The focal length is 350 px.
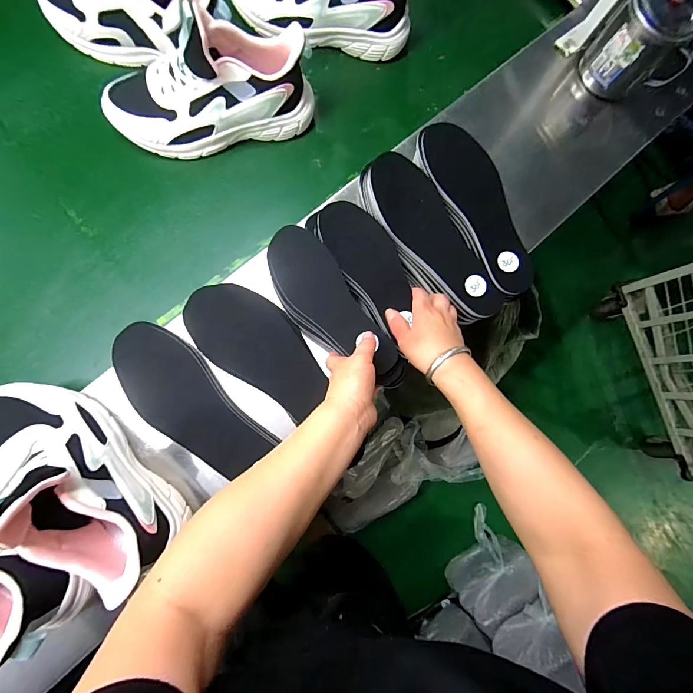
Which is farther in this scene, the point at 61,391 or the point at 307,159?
the point at 307,159

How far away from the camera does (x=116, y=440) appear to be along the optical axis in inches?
15.83

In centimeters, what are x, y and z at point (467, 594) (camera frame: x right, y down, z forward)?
(35.5, 72.8, 103.5)

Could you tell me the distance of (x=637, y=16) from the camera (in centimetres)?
45.9

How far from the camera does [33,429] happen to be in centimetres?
36.2

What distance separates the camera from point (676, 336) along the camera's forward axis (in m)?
1.251

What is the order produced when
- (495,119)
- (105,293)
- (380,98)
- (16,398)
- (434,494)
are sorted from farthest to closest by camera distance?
1. (434,494)
2. (495,119)
3. (380,98)
4. (105,293)
5. (16,398)

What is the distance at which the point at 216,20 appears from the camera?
0.406 meters

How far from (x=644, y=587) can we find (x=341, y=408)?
0.243 m

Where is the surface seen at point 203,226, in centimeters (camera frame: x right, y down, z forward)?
(-20.6, -17.3, 50.8)

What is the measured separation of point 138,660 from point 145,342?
1.028 feet

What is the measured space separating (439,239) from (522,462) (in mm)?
285

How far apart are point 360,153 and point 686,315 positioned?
1293 mm

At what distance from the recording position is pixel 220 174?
0.509 m

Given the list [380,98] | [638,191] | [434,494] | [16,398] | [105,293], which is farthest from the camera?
[638,191]

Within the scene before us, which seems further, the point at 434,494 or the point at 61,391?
the point at 434,494

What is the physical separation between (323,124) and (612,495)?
1.619 meters

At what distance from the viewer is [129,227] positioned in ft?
1.597

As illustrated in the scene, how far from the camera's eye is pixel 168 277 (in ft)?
1.652

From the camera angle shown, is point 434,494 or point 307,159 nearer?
point 307,159

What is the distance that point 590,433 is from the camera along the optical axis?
1340 mm

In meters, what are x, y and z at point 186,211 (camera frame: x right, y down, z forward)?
(-0.227, -0.192, 0.500)

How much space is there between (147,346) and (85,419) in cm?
10.1
